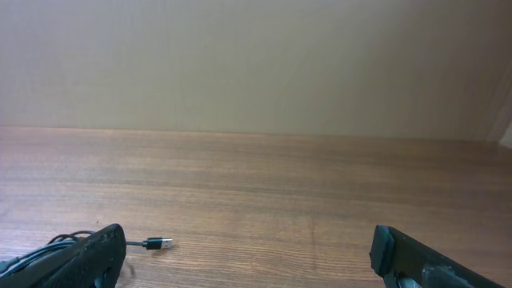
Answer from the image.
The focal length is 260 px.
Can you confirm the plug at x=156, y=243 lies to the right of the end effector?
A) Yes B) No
B) No

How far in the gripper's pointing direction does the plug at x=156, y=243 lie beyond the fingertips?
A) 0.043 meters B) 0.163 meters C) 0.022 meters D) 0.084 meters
B) 0.163 meters

